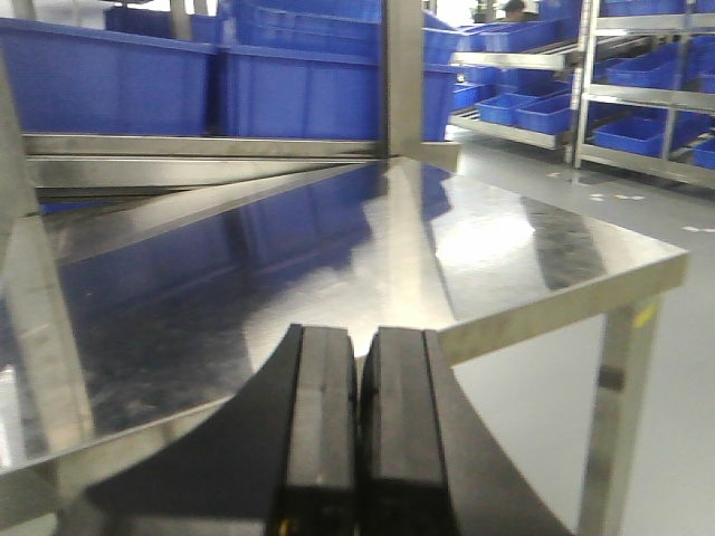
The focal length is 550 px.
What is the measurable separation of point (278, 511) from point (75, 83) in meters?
0.91

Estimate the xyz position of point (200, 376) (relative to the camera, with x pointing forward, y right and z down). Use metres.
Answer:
(0.359, -0.094, 0.087)

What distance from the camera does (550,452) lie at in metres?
1.35

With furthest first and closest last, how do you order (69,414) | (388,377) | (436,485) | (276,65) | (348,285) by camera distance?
1. (276,65)
2. (348,285)
3. (69,414)
4. (388,377)
5. (436,485)

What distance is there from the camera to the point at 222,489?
6.3 centimetres

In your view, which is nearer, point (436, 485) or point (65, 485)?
point (436, 485)

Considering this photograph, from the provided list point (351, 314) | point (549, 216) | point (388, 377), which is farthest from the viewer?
point (549, 216)

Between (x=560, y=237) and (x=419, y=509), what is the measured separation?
22.14 inches

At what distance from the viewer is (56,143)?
0.78m

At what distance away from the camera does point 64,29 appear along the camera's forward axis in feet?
2.69

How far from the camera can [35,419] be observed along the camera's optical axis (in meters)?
0.32

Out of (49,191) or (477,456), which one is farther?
(49,191)

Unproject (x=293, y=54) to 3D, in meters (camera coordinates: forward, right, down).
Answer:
(0.837, -0.080, -0.285)

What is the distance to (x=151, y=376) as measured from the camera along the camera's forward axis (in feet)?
1.18

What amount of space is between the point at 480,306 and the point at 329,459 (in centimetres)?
38.9

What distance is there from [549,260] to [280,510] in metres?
0.51

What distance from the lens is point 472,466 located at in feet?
0.25

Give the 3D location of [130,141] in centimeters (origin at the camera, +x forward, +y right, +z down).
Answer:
(75.7, -29.4, -13.9)

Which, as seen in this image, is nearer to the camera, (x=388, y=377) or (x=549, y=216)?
(x=388, y=377)

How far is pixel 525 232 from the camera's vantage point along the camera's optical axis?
0.60 meters

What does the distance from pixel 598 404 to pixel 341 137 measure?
561 millimetres

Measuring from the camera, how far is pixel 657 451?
4.389ft

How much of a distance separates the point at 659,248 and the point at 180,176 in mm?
617
